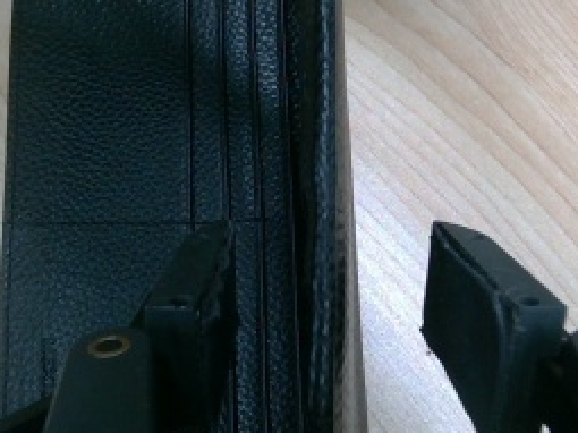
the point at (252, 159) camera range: 15.0 centimeters
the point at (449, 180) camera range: 16.6 centimeters
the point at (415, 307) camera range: 15.9 centimeters
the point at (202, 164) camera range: 14.9 centimeters
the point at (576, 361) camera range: 6.5 centimeters
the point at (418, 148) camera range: 16.7 centimeters
